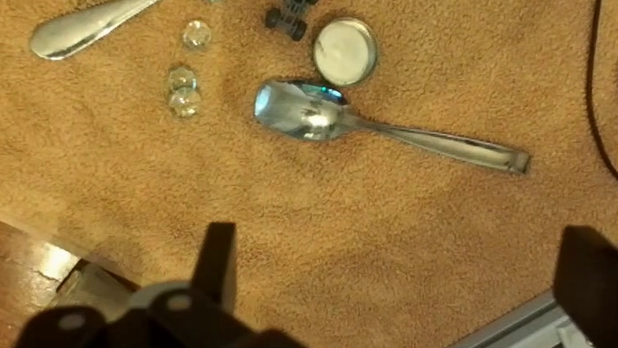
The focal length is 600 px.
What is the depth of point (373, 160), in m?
0.406
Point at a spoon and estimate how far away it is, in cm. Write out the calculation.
Location: (304, 109)
Edges: (256, 99), (528, 162)
Size in the image = sqrt((528 - 256)^2 + (162 - 99)^2) = 279 px
Real size: about 19.7 cm
Depth = focal length * real size / size in the image = 600 * 19.7 / 279 = 42.4 cm
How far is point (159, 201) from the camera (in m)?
0.379
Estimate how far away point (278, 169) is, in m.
0.394
